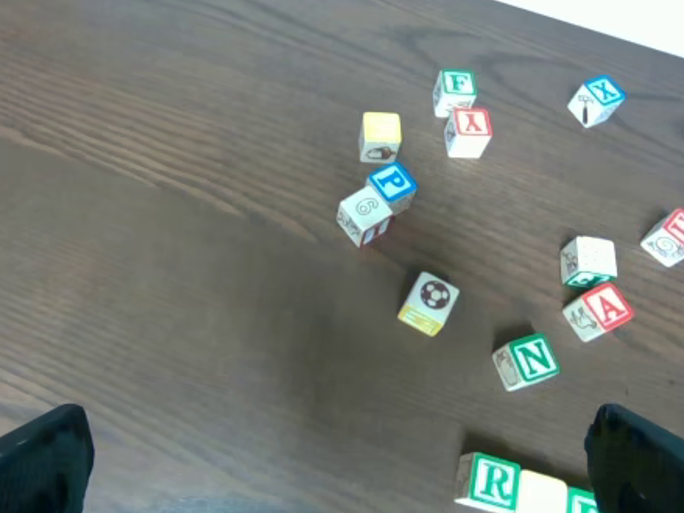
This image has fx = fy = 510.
The distance from the fingertips to the plain-sided block @ (430, 301) is 26.8 cm.
